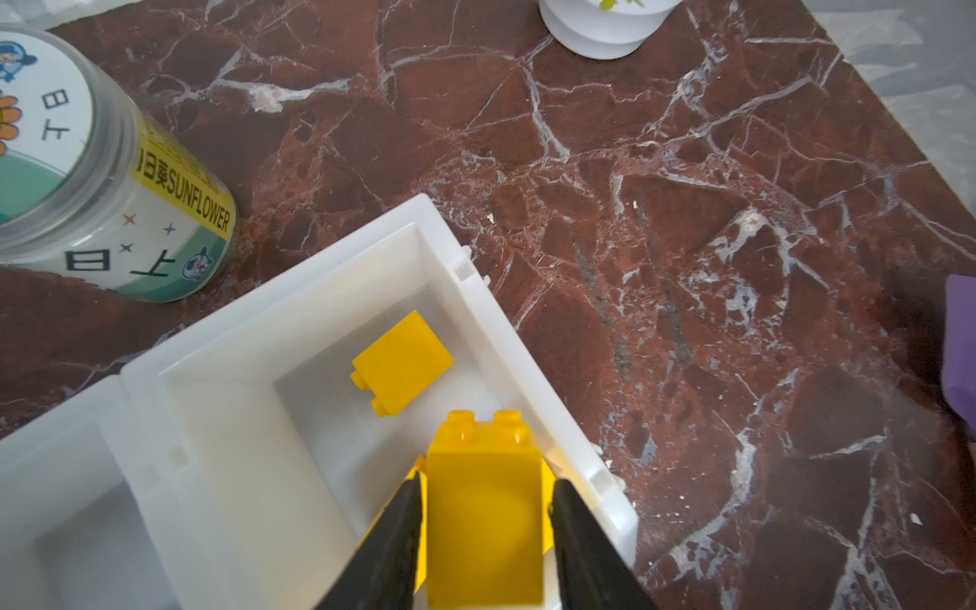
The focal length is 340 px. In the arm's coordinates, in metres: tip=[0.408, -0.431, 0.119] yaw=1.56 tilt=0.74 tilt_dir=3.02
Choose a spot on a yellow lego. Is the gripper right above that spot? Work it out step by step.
Yellow lego: pixel (483, 506)
Spot straight below the gripper: (483, 501)
Offset right in the image ≈ -0.002 m
Offset up in the image ≈ 0.003 m
Image right, in the arm's axes = (cos(yaw), sin(yaw)) = (cos(1.56), sin(1.56)) = (0.011, 1.000)
Image up, in the arm's axes = (-sin(yaw), cos(yaw)) = (-1.000, 0.011)
Move = offset right · image right + offset up · image up = -0.002 · (0.011, 1.000) + 0.003 · (-1.000, 0.011) = (-0.003, -0.002) m
New position = tip + move = (0.408, -0.431) + (-0.003, -0.002) = (0.405, -0.433) m
Distance to move = √((-0.003)² + (-0.002)²) = 0.004 m
Lined up (within 0.02 m)? 0.004 < 0.02, so yes
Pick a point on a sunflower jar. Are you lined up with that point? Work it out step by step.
Sunflower jar: pixel (106, 175)
Spot straight below the gripper: (483, 501)
Offset right in the image ≈ -0.140 m
Offset up in the image ≈ 0.102 m
Image right, in the arm's axes = (cos(yaw), sin(yaw)) = (cos(1.56), sin(1.56)) = (0.011, 1.000)
Image up, in the arm's axes = (-sin(yaw), cos(yaw)) = (-1.000, 0.011)
Move = offset right · image right + offset up · image up = -0.140 · (0.011, 1.000) + 0.102 · (-1.000, 0.011) = (-0.104, -0.139) m
New position = tip + move = (0.408, -0.431) + (-0.104, -0.139) = (0.304, -0.570) m
Distance to move = √((-0.104)² + (-0.139)²) = 0.174 m
Lined up (within 0.02 m)? 0.174 ≥ 0.02, so no
